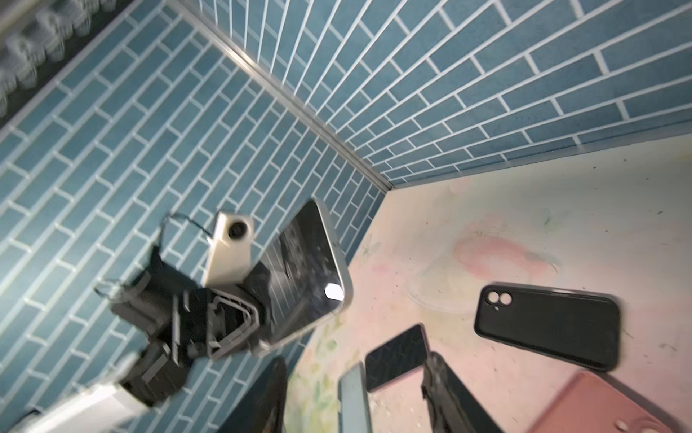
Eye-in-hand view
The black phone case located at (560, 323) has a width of 77 mm.
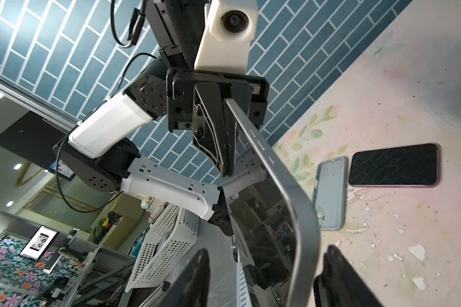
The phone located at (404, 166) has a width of 69 mm.
